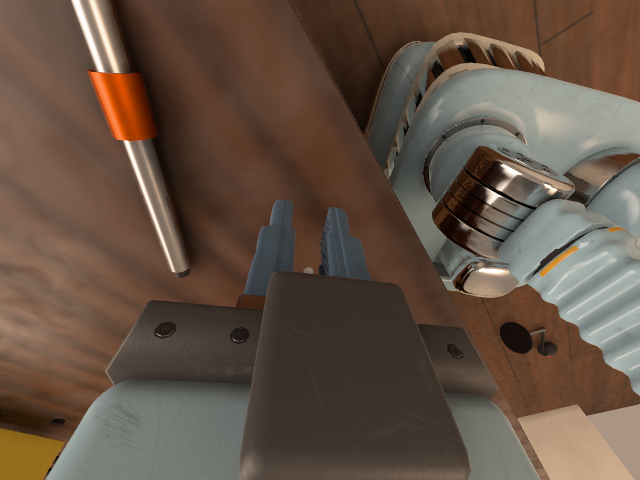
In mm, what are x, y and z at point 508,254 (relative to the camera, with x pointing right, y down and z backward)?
(212, 16, -286)

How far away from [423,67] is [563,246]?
60.8 centimetres

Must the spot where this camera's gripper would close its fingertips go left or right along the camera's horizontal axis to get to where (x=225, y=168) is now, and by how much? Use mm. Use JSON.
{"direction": "left", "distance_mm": 54}

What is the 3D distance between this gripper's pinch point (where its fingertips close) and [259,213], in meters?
0.05

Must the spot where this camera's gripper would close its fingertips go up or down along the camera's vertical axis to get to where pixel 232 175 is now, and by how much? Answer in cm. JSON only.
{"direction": "up", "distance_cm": 3.2}

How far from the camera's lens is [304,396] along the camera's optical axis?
3.6 cm

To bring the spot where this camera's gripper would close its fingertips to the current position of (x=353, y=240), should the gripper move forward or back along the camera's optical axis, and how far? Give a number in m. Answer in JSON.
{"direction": "back", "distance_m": 0.032}

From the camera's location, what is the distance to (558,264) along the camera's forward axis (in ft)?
0.77

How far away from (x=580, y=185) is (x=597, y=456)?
3.50 m

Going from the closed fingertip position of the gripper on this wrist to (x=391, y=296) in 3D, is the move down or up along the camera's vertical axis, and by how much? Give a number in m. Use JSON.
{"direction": "down", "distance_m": 0.023}

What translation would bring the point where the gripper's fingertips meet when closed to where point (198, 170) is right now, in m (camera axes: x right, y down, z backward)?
(-0.071, -0.035, -0.007)

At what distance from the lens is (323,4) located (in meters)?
0.69

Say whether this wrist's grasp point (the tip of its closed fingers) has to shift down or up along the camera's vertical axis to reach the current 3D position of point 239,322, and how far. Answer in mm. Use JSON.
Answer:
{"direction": "down", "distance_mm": 33}

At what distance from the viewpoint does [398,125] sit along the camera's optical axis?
730 millimetres

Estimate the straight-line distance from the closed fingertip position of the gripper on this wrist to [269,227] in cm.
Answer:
4.0

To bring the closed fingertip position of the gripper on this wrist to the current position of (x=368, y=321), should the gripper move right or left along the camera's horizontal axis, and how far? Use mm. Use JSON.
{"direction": "right", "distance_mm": 17}

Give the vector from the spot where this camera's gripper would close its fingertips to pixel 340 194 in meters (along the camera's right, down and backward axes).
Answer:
(0.022, -0.022, -0.022)

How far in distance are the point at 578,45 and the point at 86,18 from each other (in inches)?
48.04

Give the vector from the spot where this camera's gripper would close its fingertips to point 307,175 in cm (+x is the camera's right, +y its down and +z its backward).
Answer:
(-0.1, -3.3, -1.3)

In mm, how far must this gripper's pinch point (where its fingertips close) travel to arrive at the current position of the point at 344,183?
41
